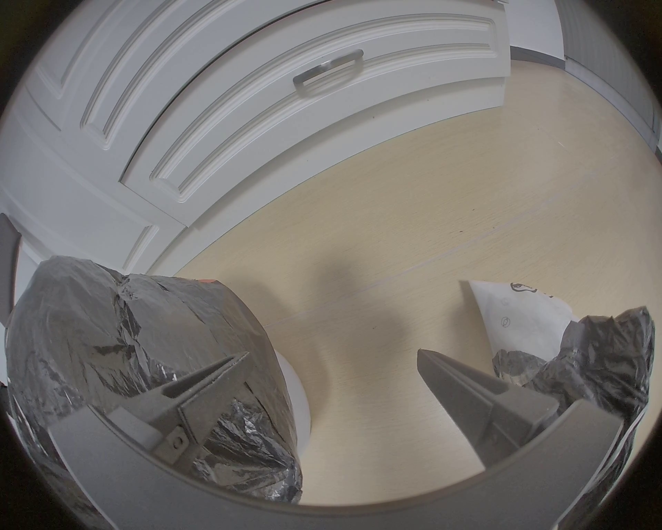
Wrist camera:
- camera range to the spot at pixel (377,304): 198 mm
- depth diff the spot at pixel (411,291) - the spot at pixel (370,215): -60 mm
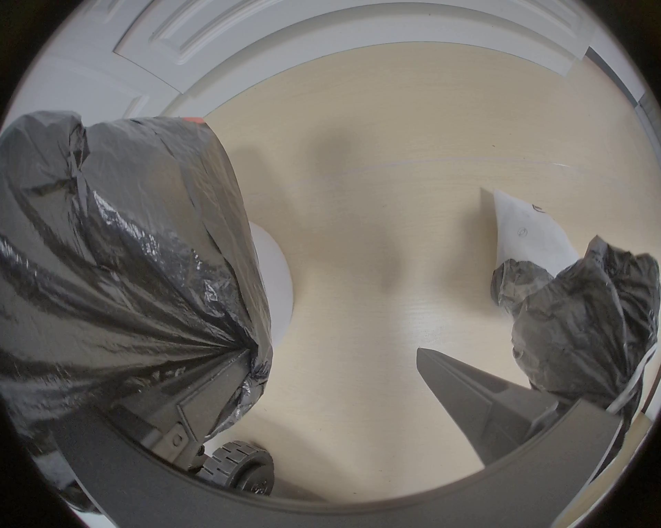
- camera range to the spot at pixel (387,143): 170 mm
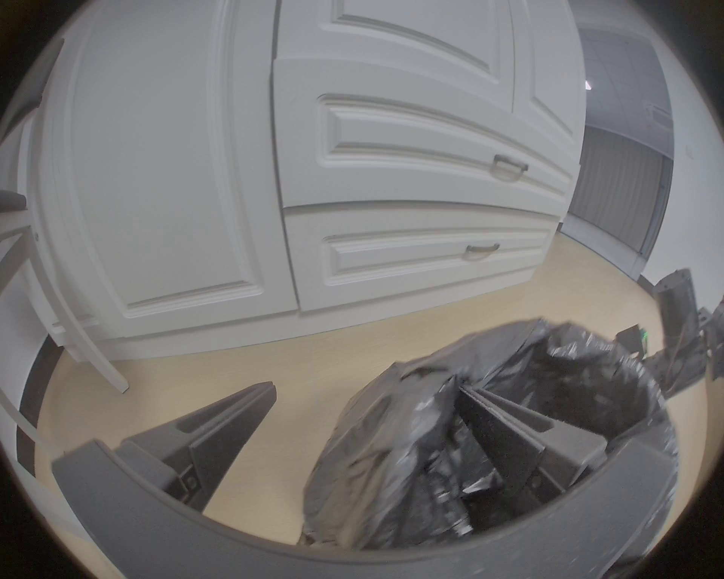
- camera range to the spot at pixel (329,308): 371 mm
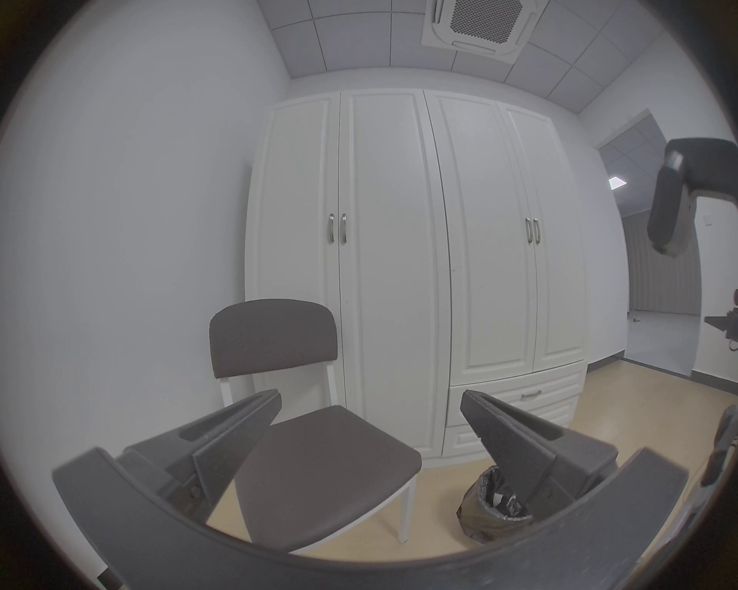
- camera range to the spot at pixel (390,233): 694 mm
